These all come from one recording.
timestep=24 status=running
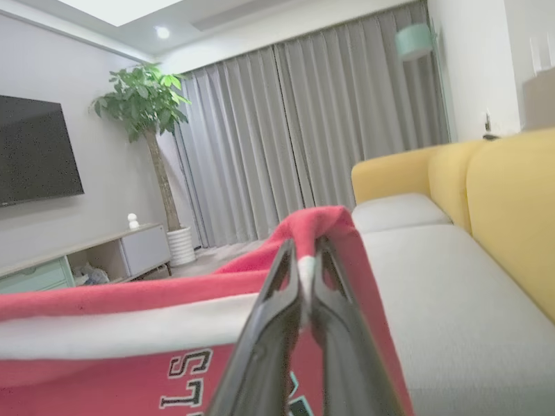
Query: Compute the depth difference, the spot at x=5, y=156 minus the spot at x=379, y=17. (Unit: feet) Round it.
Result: approx. -3 feet
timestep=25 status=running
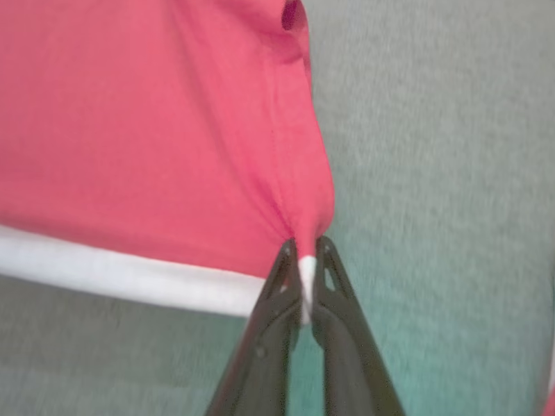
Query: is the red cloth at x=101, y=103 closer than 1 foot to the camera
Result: yes
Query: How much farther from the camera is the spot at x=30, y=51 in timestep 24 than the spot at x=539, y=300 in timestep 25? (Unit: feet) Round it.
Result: 8 feet
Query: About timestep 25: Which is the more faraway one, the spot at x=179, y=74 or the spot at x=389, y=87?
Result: the spot at x=389, y=87
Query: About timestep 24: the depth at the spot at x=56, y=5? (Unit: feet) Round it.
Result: approx. 9 feet
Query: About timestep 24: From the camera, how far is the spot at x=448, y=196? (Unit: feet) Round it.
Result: approx. 6 feet
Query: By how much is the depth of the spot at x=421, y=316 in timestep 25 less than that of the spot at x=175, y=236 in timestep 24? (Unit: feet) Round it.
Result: 11 feet
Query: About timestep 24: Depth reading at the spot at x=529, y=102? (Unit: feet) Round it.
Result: approx. 5 feet
